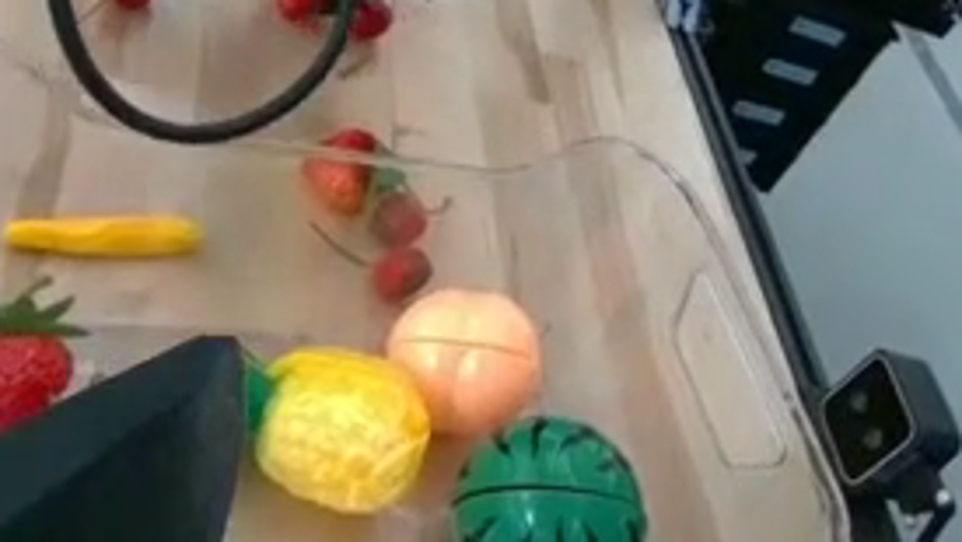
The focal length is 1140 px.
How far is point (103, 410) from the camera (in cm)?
8.6
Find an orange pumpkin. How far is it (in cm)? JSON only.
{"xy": [460, 340], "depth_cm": 38.4}
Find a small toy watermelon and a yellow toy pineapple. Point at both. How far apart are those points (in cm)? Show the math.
Small toy watermelon: at (547, 512), depth ≈ 34.2 cm
Yellow toy pineapple: at (344, 428), depth ≈ 34.7 cm
Gap in the image plane ≈ 6.7 cm
Depth gap = 34.7 − 34.2 = 0.5 cm
Total distance = √(gap in the image plane² + depth gap²) = √(6.7² + 0.5²) = 6.7 cm
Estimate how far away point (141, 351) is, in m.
0.381
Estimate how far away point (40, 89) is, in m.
0.444
